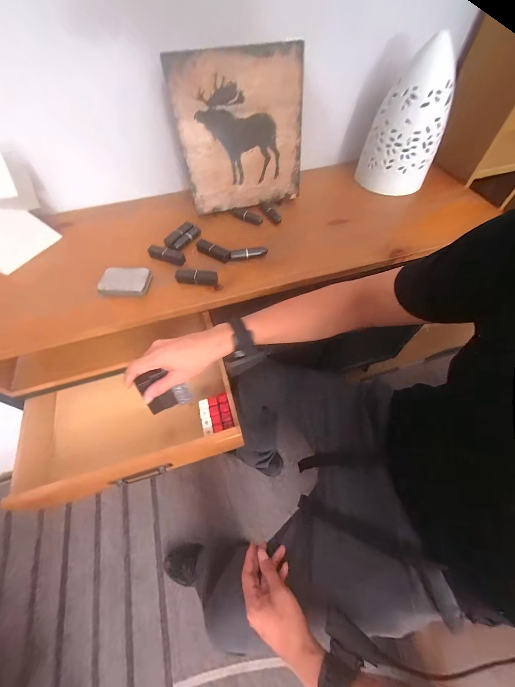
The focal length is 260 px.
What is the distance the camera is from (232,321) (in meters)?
0.554

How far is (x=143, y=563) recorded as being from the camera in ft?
3.169

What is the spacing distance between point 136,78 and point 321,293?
663 millimetres

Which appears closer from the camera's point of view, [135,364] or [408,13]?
[135,364]

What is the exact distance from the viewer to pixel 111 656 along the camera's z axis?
0.852 meters

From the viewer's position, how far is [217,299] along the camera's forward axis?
0.483 meters

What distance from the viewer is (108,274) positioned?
1.624 ft

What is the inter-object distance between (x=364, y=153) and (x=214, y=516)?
1.291 metres

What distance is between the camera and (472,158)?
67.5cm

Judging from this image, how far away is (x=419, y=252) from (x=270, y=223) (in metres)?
0.334

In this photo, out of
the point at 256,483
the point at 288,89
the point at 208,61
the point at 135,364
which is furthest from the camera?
the point at 256,483

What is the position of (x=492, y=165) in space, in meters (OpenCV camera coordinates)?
(0.640, -0.484, 0.707)

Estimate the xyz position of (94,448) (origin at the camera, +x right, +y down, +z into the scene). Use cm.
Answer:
(-40.6, 25.9, 64.5)

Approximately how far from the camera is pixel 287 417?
2.477ft

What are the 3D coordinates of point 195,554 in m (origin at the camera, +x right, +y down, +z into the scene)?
(-0.220, 0.752, 0.927)

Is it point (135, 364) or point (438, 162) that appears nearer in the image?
point (135, 364)

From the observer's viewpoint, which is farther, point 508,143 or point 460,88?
point 508,143

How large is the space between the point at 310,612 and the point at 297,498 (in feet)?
2.129

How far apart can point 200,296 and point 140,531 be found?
1.034 m

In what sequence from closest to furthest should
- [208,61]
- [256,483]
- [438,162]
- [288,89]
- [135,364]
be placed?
[135,364] < [208,61] < [288,89] < [438,162] < [256,483]

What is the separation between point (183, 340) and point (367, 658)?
0.499 m

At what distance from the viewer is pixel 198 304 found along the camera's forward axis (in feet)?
1.582

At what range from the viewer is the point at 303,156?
0.835 metres
